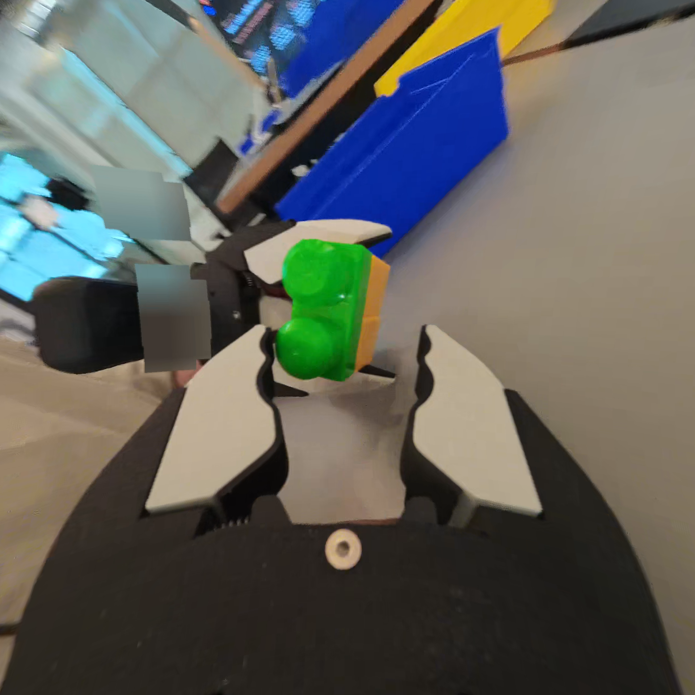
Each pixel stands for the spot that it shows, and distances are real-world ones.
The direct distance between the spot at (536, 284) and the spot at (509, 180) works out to 16.2 centimeters.
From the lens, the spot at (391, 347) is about 28.4 centimeters away.
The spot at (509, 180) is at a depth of 31.4 centimeters.
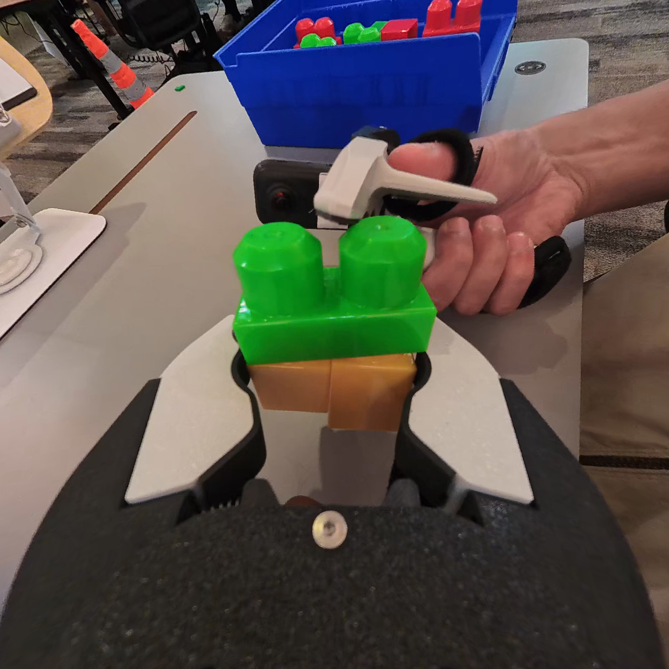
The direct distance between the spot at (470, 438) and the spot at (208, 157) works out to 50.6 centimeters.
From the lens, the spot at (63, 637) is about 4.0 centimeters away.
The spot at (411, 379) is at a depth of 9.9 centimeters.
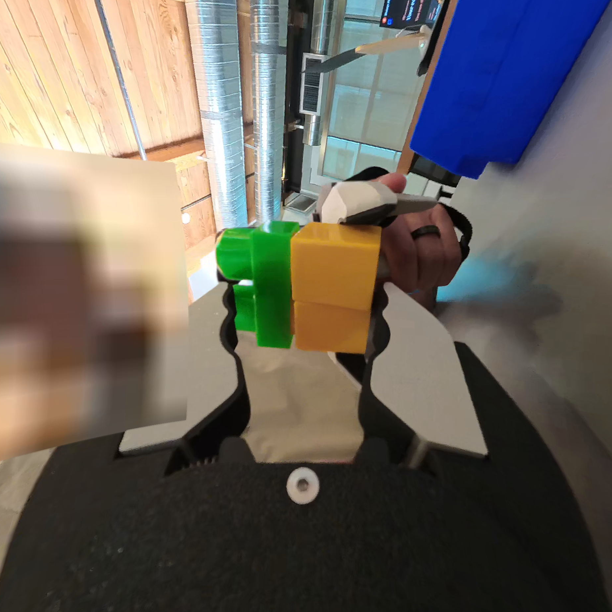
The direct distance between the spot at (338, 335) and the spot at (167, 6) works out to 377.9 centimeters.
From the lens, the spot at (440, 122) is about 25.3 centimeters away.
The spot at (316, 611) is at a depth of 3.7 centimeters.
